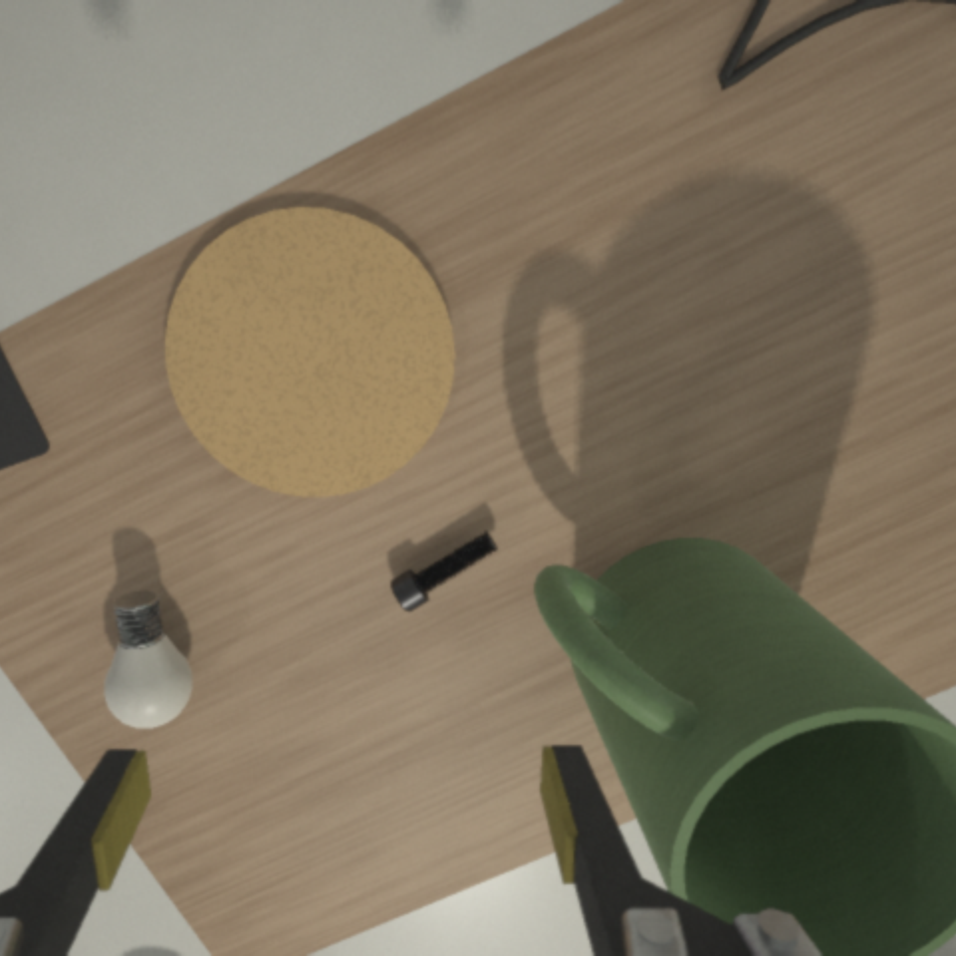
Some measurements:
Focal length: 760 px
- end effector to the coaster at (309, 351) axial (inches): 4.8
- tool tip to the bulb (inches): 5.1
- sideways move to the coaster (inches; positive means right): -0.7
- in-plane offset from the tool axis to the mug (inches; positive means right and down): 5.2, 2.8
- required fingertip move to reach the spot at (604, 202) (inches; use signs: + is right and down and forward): 2.8, -3.8, 5.1
